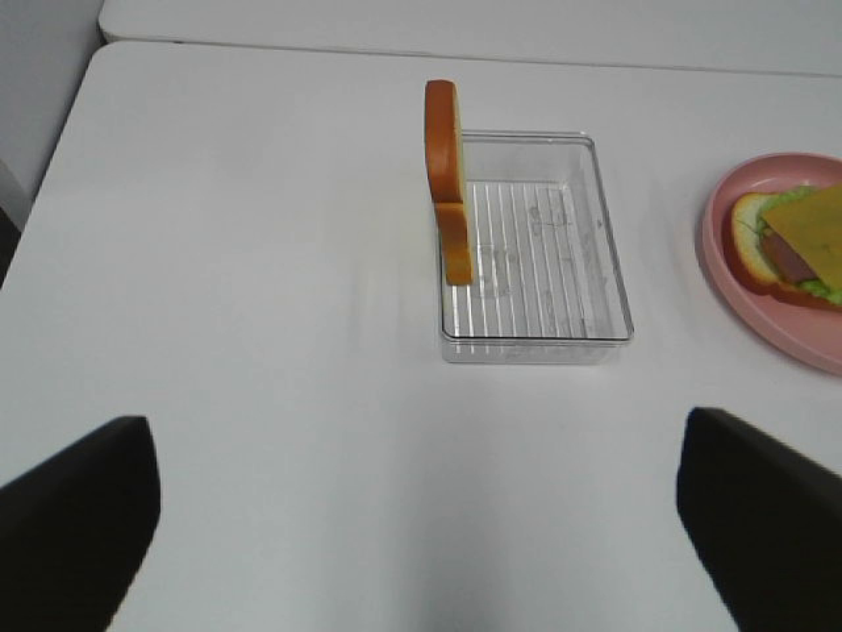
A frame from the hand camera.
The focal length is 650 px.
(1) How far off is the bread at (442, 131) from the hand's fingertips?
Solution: 33.8 cm
